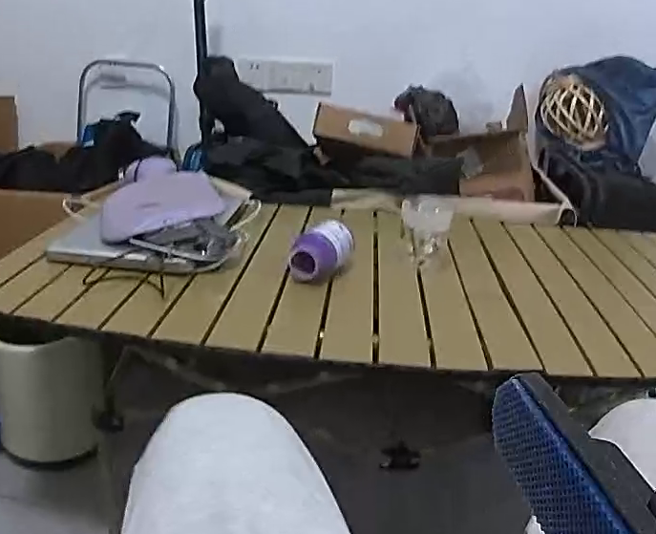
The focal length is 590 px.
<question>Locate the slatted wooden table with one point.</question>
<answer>(535, 303)</answer>
